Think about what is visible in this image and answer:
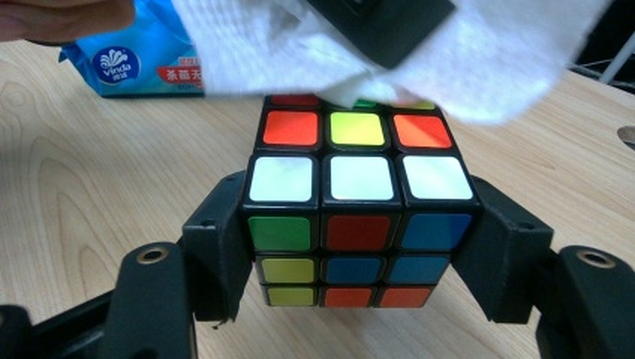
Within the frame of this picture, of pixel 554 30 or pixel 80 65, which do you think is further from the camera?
pixel 80 65

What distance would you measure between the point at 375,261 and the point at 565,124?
29.6 cm

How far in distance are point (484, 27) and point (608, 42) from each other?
2.118 m

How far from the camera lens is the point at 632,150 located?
0.877 ft

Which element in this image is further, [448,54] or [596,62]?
[596,62]

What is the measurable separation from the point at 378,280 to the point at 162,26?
0.251 m

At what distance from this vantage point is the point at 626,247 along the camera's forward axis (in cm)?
19.7

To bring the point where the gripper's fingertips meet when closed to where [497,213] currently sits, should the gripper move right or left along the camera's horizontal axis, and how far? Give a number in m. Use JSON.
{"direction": "right", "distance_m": 0.032}

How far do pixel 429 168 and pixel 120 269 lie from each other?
0.233 feet

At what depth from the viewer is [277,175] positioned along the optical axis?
79mm

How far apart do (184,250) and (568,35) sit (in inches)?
3.85

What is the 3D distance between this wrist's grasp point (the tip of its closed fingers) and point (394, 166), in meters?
0.033

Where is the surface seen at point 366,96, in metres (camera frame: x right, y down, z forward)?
(0.015, -0.026, 0.103)

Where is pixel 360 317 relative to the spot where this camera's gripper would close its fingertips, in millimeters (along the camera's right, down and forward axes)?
(12, 61, 46)

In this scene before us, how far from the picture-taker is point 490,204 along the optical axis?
0.077 metres

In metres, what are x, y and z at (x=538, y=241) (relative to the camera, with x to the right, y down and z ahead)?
(0.047, 0.013, 0.068)

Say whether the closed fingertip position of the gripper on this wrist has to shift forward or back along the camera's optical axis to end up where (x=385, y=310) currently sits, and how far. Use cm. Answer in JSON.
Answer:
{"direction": "forward", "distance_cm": 4.9}

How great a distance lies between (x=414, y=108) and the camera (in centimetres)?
9.4

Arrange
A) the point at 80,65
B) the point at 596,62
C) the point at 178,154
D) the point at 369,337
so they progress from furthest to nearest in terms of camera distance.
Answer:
the point at 596,62 → the point at 80,65 → the point at 178,154 → the point at 369,337

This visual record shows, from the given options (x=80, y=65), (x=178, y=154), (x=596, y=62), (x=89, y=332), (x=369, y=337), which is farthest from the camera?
(x=596, y=62)

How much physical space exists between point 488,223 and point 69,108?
12.27 inches

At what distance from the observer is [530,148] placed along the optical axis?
26.0cm

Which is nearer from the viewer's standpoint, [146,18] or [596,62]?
[146,18]

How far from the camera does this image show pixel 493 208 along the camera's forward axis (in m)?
0.075

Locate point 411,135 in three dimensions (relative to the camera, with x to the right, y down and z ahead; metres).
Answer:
(0.025, -0.012, 0.088)

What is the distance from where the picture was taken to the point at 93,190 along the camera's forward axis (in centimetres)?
20.4

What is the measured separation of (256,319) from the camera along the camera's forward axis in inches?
6.10
